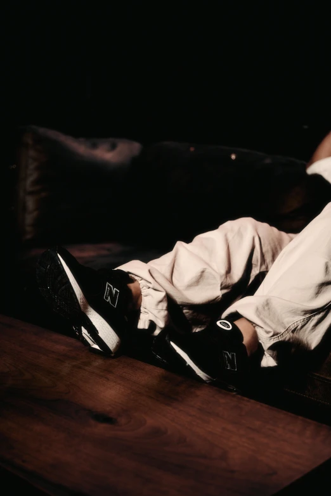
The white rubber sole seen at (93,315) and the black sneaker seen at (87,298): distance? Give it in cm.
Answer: about 3.8 cm
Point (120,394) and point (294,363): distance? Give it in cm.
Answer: about 40.4 cm
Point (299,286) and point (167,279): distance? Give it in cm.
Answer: about 30.2 cm
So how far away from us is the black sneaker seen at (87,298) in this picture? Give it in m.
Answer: about 1.368 m
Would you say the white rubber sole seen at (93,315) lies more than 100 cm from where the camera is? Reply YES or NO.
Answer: YES
